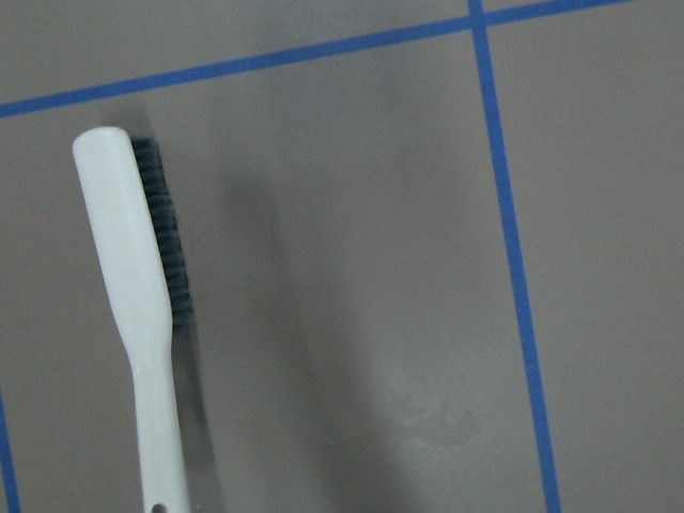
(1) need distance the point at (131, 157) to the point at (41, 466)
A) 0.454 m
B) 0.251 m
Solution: B
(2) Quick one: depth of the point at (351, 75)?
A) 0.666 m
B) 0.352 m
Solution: B
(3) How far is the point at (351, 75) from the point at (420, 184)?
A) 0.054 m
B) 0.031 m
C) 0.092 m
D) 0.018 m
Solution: C
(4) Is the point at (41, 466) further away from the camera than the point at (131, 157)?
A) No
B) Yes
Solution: B
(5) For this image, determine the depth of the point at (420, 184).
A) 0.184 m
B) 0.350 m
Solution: B
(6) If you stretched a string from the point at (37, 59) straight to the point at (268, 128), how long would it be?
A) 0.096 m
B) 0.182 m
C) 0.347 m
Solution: B
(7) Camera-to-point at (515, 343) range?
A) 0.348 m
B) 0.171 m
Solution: A
